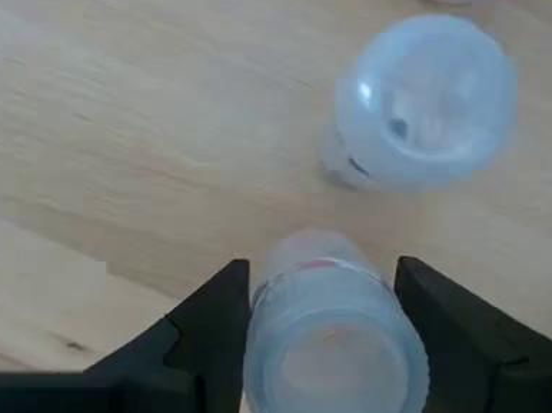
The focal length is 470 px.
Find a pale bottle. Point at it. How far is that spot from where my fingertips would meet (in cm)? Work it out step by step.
Where the fingertips would meet: pixel (315, 280), depth ≈ 10.9 cm
Pale bottle: pixel (336, 362), depth ≈ 7.9 cm
Ahead = object depth − fingertip depth = 7.9 − 10.9 = -3.0 cm
Right of the fingertips ≈ 0.1 cm
Down from the fingertips ≈ 0.9 cm
Total distance = √(ahead² + right² + down²) = √((-3.0)² + 0.1² + 0.9²) = 3.1 cm
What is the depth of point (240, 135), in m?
0.145
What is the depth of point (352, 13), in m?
0.143
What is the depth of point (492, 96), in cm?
9.0
